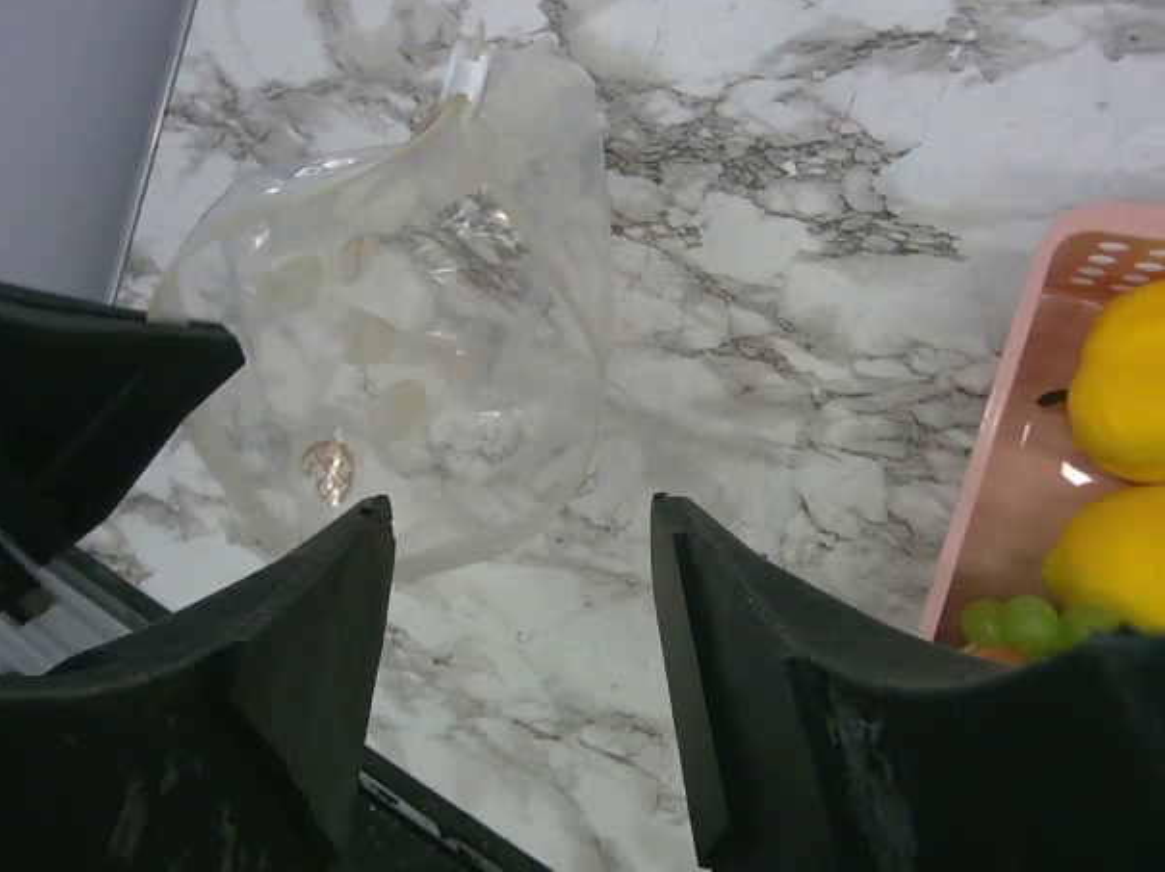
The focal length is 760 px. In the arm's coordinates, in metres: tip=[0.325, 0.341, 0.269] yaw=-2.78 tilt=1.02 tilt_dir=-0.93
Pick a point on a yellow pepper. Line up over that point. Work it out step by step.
Yellow pepper: pixel (1115, 399)
Where the gripper would land: (754, 491)
Gap right in the image ≈ 0.140 m
Gap up in the image ≈ 0.033 m
Image right, in the arm's axes = (cos(yaw), sin(yaw)) = (cos(-2.78), sin(-2.78)) = (-0.935, -0.354)
Image up, in the arm's axes = (-sin(yaw), cos(yaw)) = (0.354, -0.935)
Move = gap right × image right + gap up × image up = 0.140 × (-0.935, -0.354) + 0.033 × (0.354, -0.935) = (-0.119, -0.080) m
New position = tip + move = (0.325, 0.341) + (-0.119, -0.080) = (0.206, 0.261) m
Distance to move = √((-0.119)² + (-0.080)²) = 0.143 m
Lined up before the move (within 0.02 m)? 0.143 ≥ 0.02, so no
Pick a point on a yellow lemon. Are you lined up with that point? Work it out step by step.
Yellow lemon: pixel (1108, 559)
Where the gripper would land: (754, 491)
Gap right in the image ≈ 0.136 m
Gap up in the image ≈ -0.024 m
Image right, in the arm's axes = (cos(yaw), sin(yaw)) = (cos(-2.78), sin(-2.78)) = (-0.935, -0.354)
Image up, in the arm's axes = (-sin(yaw), cos(yaw)) = (0.354, -0.935)
Move = gap right × image right + gap up × image up = 0.136 × (-0.935, -0.354) + (-0.024) × (0.354, -0.935) = (-0.136, -0.026) m
New position = tip + move = (0.325, 0.341) + (-0.136, -0.026) = (0.189, 0.315) m
Distance to move = √((-0.136)² + (-0.026)²) = 0.138 m
Lined up (within 0.02 m)? 0.138 ≥ 0.02, so no
